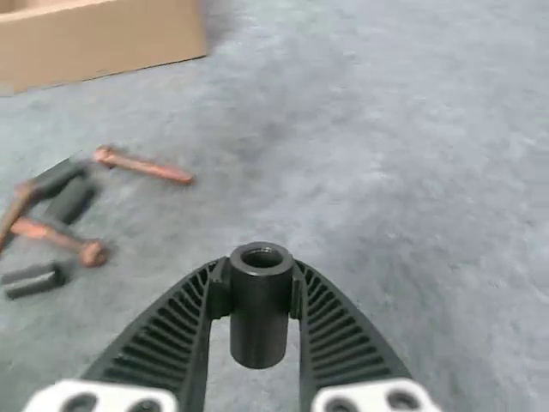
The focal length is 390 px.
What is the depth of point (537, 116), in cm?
30.5
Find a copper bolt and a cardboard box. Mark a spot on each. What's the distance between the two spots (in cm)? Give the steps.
Copper bolt: pixel (105, 154), depth ≈ 28.9 cm
Cardboard box: pixel (56, 42), depth ≈ 30.3 cm
Gap in the image plane ≈ 10.1 cm
Depth gap = 30.3 − 28.9 = 1.4 cm
Straight-line distance = √(gap in the image plane² + depth gap²) = √(10.1² + 1.4²) = 10.2 cm
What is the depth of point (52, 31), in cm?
29.4
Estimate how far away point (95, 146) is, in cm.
31.3
